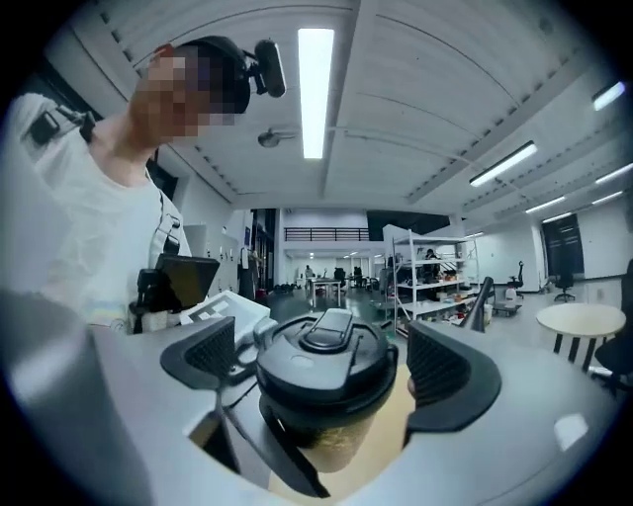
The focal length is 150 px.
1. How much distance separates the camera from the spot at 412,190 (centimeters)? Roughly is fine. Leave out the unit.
258
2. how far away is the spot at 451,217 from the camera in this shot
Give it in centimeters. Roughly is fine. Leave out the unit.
314
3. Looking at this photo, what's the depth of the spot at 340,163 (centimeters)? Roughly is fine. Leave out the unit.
193
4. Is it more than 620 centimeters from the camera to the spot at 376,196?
No.
